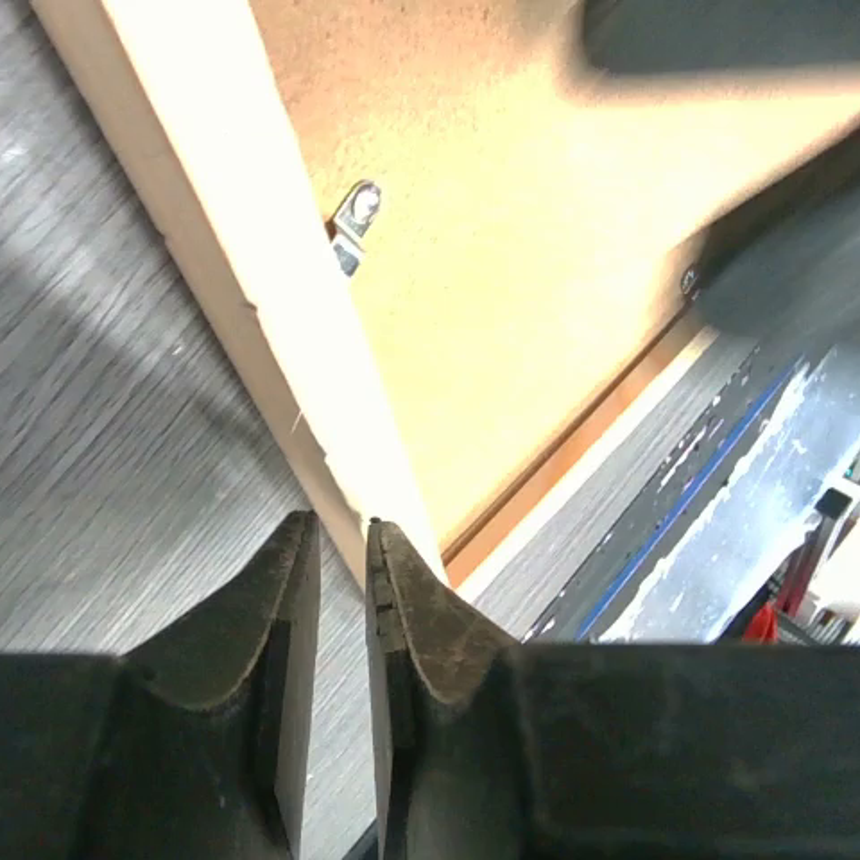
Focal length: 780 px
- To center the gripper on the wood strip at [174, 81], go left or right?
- left
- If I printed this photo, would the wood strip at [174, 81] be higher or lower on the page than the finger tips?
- higher
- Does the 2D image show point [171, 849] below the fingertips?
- yes
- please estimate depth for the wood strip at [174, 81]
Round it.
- 8 centimetres
